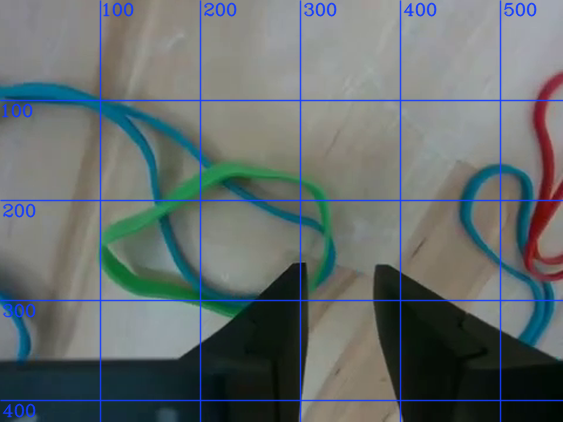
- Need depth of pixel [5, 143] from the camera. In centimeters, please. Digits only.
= 9.5
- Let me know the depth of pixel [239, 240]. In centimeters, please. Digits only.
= 11.7
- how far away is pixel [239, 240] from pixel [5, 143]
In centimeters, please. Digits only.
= 6.3
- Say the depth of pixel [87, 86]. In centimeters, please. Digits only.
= 9.3
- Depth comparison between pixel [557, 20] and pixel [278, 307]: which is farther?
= pixel [557, 20]
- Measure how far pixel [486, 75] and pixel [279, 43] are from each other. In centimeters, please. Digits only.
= 6.3
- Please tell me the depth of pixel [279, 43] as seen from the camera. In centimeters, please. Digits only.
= 9.6
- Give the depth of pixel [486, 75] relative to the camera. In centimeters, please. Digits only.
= 10.9
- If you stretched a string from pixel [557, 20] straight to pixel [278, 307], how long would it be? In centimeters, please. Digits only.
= 11.5
